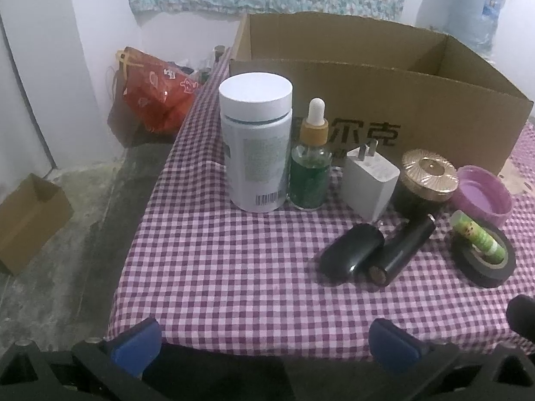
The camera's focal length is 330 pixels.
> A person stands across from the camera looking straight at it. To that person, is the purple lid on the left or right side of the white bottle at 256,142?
left
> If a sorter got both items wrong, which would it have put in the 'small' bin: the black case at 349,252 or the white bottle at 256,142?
the white bottle
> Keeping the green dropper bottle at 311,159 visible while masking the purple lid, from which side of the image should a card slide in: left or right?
right
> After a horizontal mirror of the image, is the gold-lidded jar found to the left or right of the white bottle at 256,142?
left
